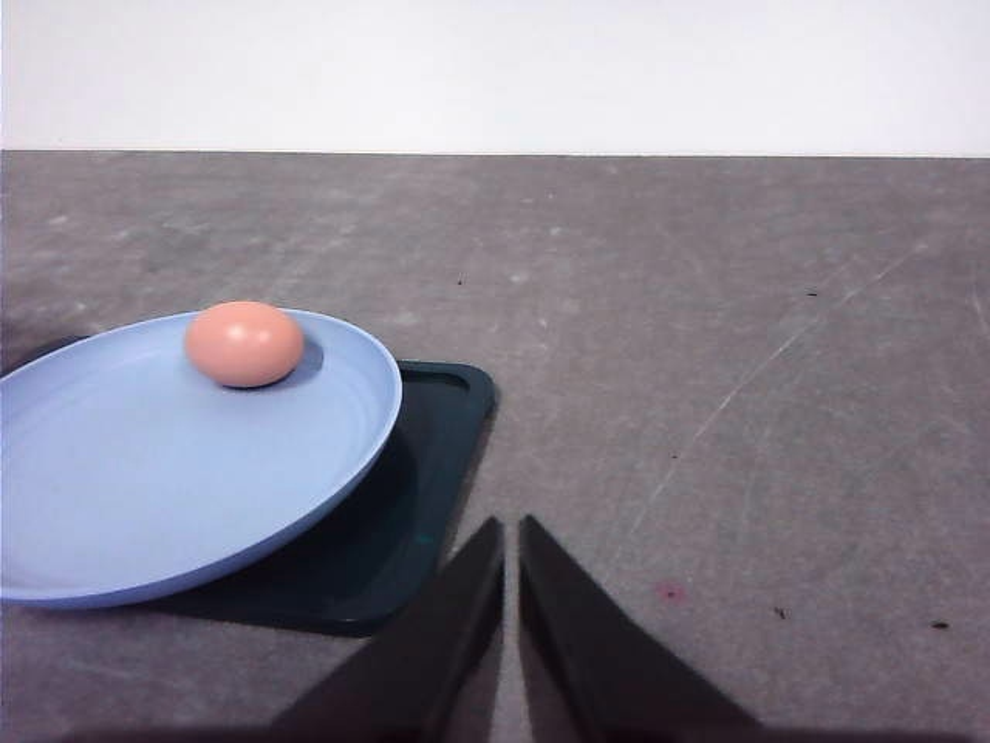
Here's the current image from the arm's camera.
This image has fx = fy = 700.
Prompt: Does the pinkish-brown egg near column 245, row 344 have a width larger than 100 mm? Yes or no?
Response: no

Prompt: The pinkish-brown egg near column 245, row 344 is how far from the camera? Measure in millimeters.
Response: It's roughly 335 mm from the lens.

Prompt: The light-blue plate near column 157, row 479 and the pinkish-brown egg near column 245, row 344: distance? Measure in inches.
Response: Straight line: 2.8 in.

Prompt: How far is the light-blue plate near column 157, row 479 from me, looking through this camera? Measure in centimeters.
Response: 30.6 cm.

